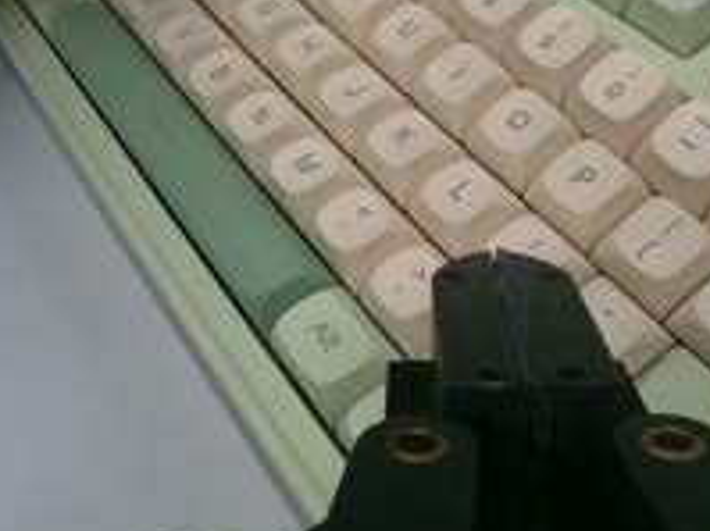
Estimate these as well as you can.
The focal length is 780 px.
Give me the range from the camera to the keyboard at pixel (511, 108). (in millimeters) Approximately 155 mm
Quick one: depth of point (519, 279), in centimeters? Approximately 10 cm
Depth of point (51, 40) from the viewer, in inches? Approximately 8 in
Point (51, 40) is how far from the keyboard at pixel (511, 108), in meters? Approximately 0.13 m
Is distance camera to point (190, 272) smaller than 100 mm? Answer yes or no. No
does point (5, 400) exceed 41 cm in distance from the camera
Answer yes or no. No
